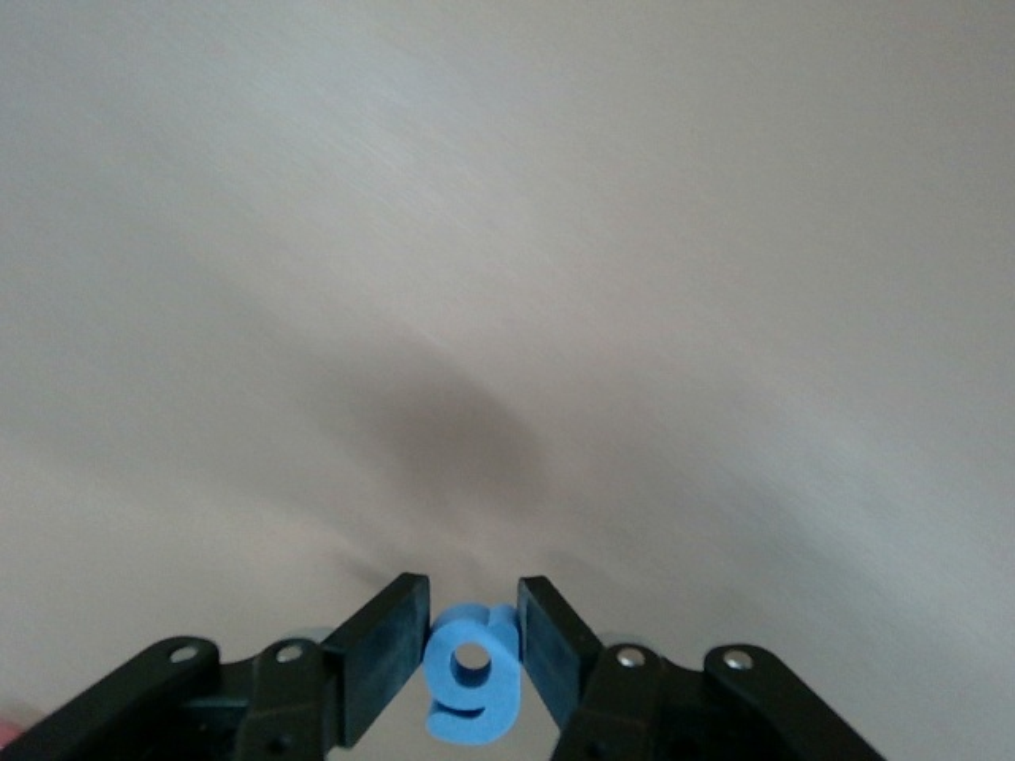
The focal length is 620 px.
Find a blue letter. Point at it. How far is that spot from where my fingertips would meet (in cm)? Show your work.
Where the fingertips would meet: at (473, 619), depth ≈ 16.4 cm
Blue letter: at (470, 692), depth ≈ 14.3 cm
Ahead = object depth − fingertip depth = 14.3 − 16.4 = -2.1 cm
Right of the fingertips ≈ 0.0 cm
Down from the fingertips ≈ 0.9 cm
Total distance = √(ahead² + right² + down²) = √((-2.1)² + 0.0² + 0.9²) = 2.3 cm
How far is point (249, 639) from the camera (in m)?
0.20
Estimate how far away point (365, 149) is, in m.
0.18
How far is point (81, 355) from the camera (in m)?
0.19
